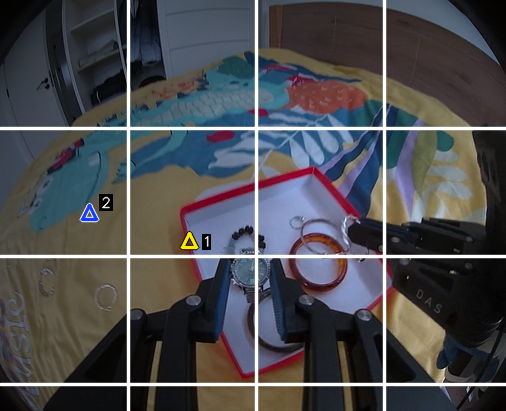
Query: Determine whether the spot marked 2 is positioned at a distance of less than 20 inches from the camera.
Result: yes
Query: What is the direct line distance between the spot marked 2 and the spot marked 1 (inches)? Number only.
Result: 9
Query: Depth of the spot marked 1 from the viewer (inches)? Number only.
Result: 8
